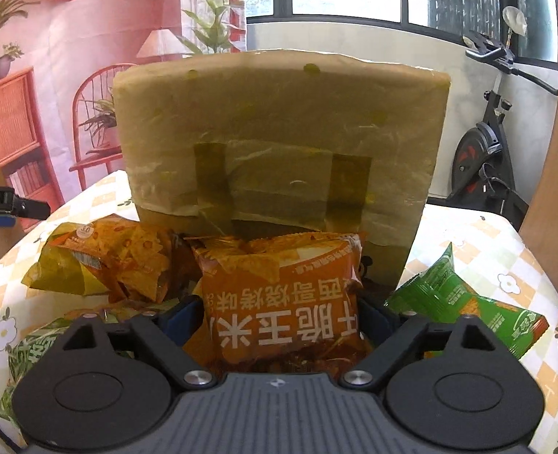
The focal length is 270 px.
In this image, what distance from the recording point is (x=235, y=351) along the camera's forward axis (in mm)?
110

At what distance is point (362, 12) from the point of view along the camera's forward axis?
120.9 centimetres

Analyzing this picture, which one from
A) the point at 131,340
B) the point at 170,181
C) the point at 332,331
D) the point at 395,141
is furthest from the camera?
the point at 170,181

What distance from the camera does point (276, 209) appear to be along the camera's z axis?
0.742 feet

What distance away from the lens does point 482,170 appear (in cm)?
74.1

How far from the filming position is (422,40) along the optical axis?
3.600 ft

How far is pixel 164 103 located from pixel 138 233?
113 millimetres

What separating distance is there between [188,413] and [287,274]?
0.084 metres

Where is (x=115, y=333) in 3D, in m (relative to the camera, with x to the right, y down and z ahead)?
(-0.054, 0.035, 0.073)

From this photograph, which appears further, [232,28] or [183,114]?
[232,28]

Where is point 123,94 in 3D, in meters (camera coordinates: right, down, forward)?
(-0.148, -0.128, 0.207)

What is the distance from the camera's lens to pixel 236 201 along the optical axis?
233 millimetres

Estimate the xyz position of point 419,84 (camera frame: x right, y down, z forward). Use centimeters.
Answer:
(9.1, -9.4, 14.3)

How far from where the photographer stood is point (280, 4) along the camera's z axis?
4.208ft

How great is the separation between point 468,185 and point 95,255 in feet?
4.835

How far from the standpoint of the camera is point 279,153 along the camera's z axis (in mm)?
199

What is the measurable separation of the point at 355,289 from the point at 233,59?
170mm

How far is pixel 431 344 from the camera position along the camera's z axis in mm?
75

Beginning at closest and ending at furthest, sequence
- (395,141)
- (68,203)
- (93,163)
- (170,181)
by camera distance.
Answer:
(395,141)
(170,181)
(68,203)
(93,163)

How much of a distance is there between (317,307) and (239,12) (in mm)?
1494

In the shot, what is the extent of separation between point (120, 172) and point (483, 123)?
1.483m

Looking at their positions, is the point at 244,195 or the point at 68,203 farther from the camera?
the point at 68,203

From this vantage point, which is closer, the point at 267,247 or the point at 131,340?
the point at 131,340
